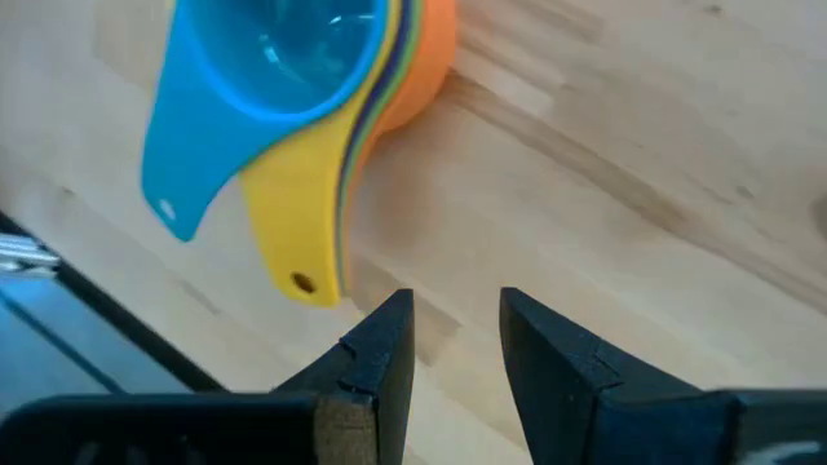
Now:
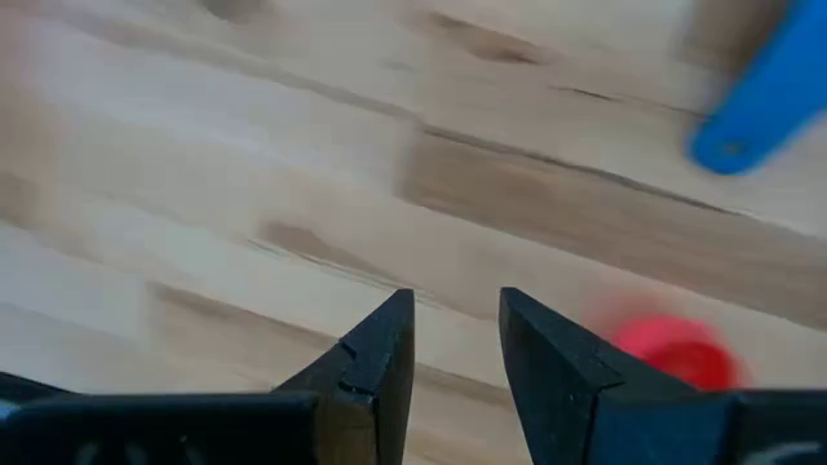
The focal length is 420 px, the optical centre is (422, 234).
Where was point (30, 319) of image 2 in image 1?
hidden
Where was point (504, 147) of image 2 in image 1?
out of view
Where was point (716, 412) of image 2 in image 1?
on the gripper
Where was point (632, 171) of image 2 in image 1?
out of view
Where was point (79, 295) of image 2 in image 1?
[426, 434]
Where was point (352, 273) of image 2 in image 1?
out of view
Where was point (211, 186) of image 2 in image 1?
hidden
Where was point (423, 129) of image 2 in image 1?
out of view
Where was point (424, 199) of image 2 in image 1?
out of view
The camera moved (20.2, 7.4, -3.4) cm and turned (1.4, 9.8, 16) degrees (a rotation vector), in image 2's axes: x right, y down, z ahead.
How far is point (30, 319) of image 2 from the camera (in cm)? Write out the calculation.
Same point in image 1: hidden, so can't triangulate
Depth by eye ≈ 25.8 cm
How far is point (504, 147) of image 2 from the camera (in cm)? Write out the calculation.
Same point in image 1: out of view, so can't triangulate
Depth by eye ≈ 20.2 cm
